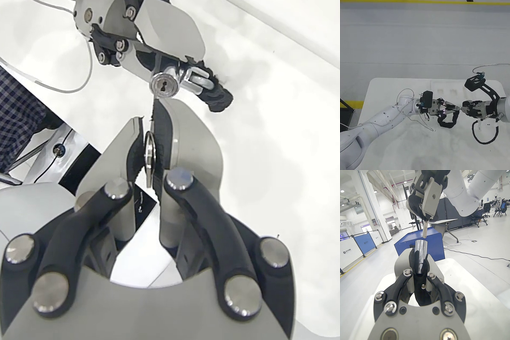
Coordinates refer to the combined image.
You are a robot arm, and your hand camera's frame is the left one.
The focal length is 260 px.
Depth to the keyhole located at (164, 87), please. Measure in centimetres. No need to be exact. 15 centimetres
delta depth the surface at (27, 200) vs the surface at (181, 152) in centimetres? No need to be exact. 34 centimetres
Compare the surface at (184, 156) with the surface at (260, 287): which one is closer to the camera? The surface at (260, 287)
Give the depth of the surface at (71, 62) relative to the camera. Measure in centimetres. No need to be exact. 48 centimetres
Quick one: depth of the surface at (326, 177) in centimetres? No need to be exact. 43 centimetres
